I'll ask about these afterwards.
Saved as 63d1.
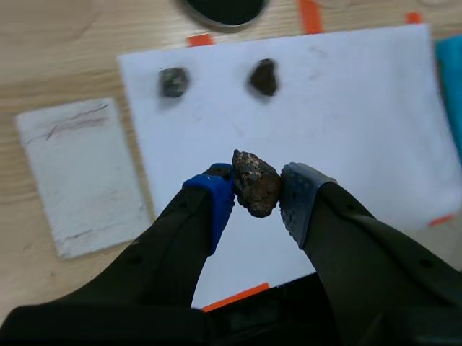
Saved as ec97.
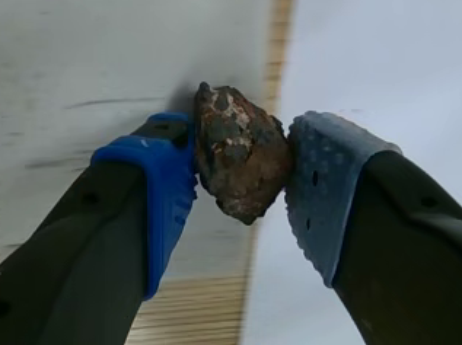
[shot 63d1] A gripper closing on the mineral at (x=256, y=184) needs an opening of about 22 mm.
